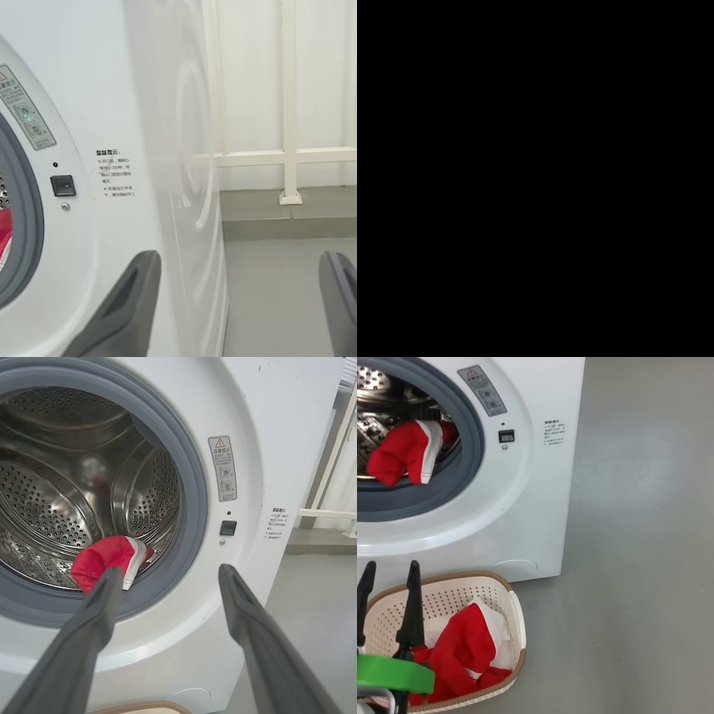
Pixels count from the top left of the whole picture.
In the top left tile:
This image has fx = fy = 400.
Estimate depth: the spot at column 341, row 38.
Approx. 124.1 centimeters

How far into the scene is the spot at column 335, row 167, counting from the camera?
Approx. 139.4 centimeters

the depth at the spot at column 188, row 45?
Approx. 57.7 centimeters

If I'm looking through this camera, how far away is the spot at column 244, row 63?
Approx. 132.0 centimeters

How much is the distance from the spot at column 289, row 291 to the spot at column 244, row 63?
Approx. 74.3 centimeters

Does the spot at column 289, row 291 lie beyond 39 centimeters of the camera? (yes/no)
Yes

